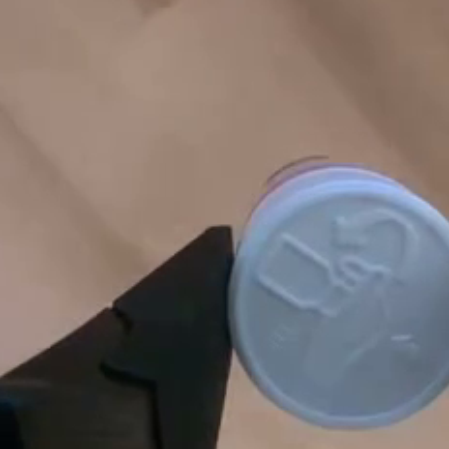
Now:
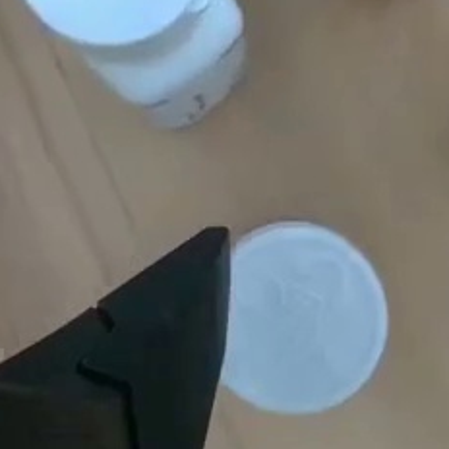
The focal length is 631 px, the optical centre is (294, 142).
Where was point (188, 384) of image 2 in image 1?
on the gripper
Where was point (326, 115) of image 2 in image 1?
out of view
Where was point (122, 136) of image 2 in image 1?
out of view
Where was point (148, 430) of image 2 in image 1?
on the gripper
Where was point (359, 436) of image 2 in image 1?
out of view
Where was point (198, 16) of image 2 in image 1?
out of view
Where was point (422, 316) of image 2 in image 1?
out of view
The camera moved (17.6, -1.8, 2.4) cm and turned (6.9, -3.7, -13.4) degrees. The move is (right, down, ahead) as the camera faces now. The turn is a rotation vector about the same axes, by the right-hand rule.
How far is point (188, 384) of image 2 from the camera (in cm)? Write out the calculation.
Same point in image 1: it moves with the camera, so can't triangulate
Estimated depth ~ 7.8 cm
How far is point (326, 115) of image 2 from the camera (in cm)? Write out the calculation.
Same point in image 1: out of view, so can't triangulate
Estimated depth ~ 21.4 cm
